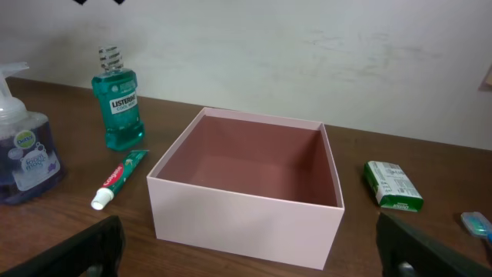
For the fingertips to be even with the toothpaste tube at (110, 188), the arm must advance 20.3 cm.
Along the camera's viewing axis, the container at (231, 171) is 41.4 cm out.
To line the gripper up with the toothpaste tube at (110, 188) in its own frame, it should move 18.2 cm to the left and 13.1 cm down.
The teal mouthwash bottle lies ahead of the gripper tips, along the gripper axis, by 32.8 cm.
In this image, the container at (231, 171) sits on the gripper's left.
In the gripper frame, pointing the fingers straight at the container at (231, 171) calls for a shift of 2.2 cm to the left and 15.2 cm down.
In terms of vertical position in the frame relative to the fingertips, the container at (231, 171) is further up.
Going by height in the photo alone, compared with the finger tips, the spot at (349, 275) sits lower.
